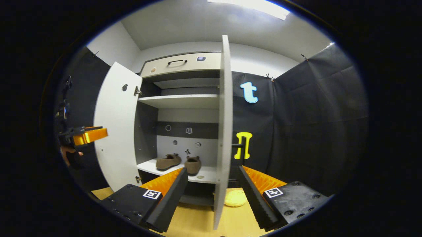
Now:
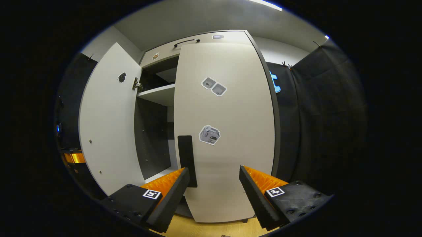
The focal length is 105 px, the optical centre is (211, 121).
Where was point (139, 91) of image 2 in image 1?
[139, 96]
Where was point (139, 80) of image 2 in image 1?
[140, 88]
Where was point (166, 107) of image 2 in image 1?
[158, 109]
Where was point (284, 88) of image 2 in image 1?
[262, 99]
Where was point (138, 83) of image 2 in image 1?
[139, 91]
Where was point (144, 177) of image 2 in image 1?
[137, 164]
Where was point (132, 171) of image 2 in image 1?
[128, 156]
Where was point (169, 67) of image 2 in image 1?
[163, 79]
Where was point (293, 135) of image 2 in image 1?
[266, 141]
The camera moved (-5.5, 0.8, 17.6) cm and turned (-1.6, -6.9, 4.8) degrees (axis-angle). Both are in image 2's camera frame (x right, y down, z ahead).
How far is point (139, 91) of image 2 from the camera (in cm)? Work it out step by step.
Match in image 1: (139, 96)
Lens distortion: too large to triangulate
Depth by eye ~ 37.3 cm
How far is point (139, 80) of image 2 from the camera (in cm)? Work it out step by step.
Match in image 1: (140, 88)
Lens distortion: too large to triangulate
Depth by eye ~ 36.0 cm
